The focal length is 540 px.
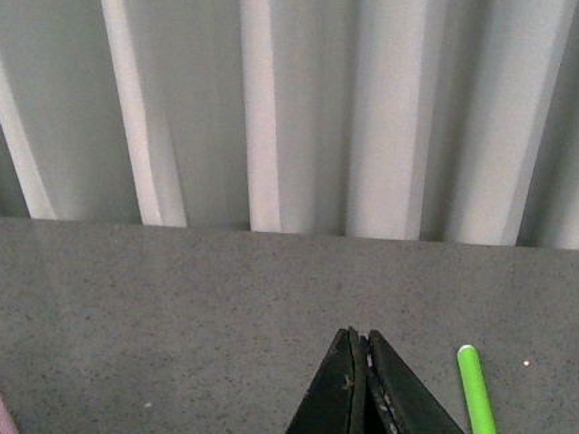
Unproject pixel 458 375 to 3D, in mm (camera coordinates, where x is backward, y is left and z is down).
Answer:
(-411, -131, 123)

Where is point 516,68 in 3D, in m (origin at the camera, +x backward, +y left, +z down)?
(-0.467, -0.199, -0.131)

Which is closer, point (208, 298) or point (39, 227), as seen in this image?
point (208, 298)

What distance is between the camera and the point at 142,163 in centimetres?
55.7

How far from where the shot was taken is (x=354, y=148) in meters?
0.561

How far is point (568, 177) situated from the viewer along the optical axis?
54.5 centimetres

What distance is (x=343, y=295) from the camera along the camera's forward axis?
1.631ft

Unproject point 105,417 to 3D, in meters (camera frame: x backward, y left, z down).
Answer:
(-0.382, 0.131, 0.143)

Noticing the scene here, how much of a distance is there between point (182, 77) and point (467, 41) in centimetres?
27.5

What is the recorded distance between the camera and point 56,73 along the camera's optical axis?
532 millimetres

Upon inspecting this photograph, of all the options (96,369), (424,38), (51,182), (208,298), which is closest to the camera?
(96,369)

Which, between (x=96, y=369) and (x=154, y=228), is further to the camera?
(x=154, y=228)

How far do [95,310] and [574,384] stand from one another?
402 millimetres

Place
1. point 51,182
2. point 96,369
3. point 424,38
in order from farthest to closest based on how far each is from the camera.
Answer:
point 51,182, point 424,38, point 96,369

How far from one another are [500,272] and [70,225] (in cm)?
46.2

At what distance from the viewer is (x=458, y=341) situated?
44.2cm

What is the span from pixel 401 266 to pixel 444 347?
116mm

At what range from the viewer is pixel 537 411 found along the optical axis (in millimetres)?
379

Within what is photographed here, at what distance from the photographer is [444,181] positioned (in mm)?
580

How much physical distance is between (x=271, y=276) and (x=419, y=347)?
158 millimetres

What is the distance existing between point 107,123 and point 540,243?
1.638ft

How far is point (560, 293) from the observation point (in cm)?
49.8

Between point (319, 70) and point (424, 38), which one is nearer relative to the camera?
point (424, 38)
